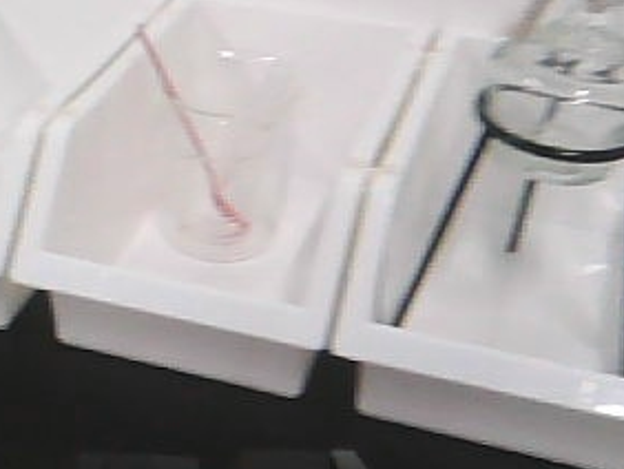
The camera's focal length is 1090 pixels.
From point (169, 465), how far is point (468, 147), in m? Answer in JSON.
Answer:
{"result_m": 0.511}
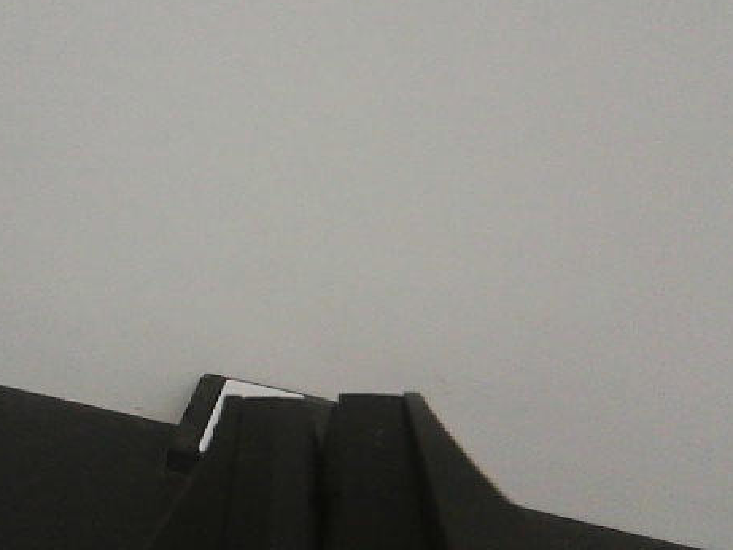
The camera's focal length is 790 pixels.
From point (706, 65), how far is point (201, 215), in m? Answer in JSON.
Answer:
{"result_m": 0.494}
